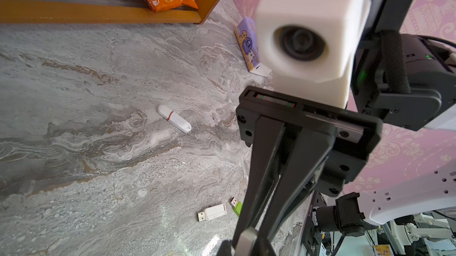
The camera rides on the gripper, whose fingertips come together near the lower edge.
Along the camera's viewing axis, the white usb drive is 9cm out.
